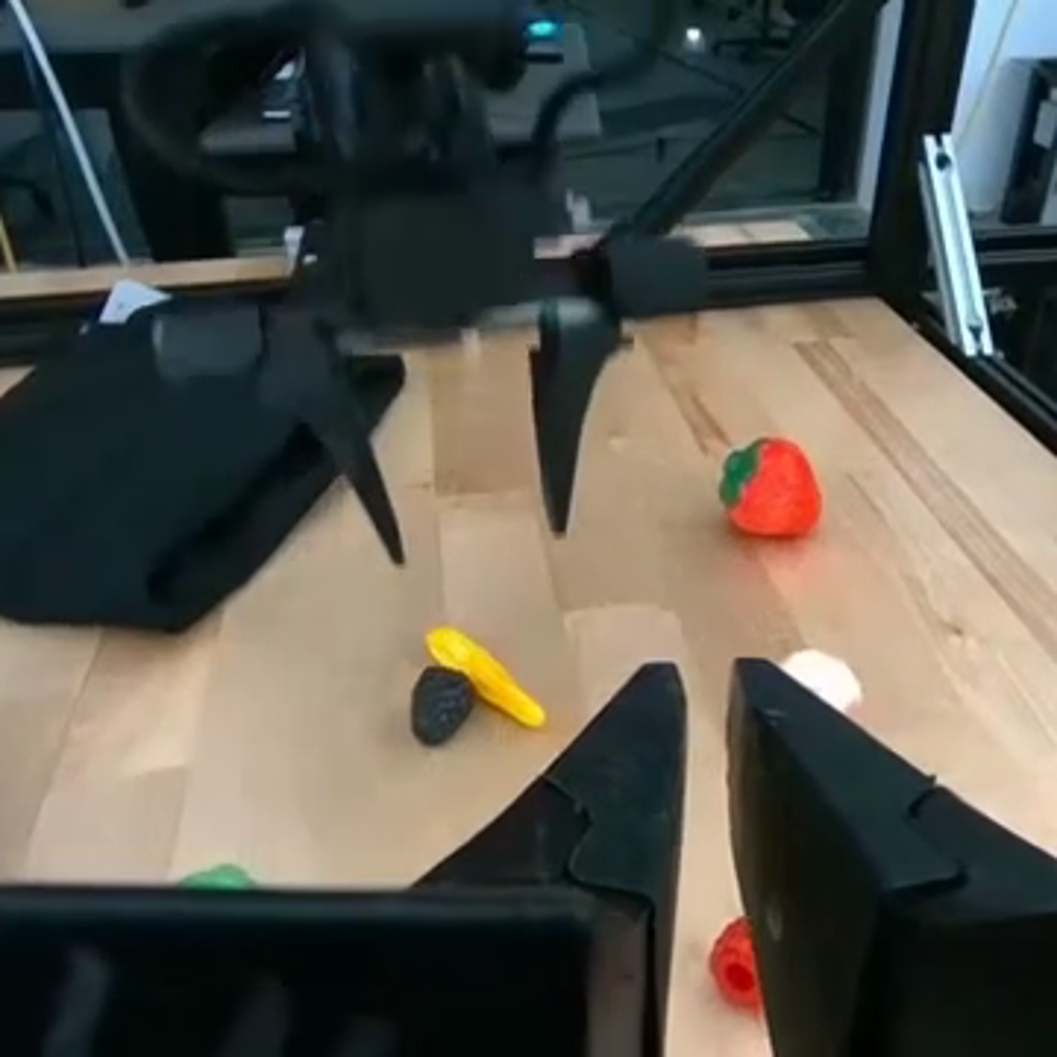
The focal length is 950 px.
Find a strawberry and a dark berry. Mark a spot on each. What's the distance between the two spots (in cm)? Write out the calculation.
Strawberry: pixel (770, 485), depth ≈ 42.4 cm
Dark berry: pixel (444, 691), depth ≈ 34.0 cm
Difference in the image plane ≈ 15.1 cm
Depth difference = 42.4 − 34.0 = 8.4 cm
Total distance = √(difference in the image plane² + depth difference²) = √(15.1² + 8.4²) = 17.3 cm
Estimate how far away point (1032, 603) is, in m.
0.41
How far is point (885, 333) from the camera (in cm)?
64.1
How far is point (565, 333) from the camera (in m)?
0.33
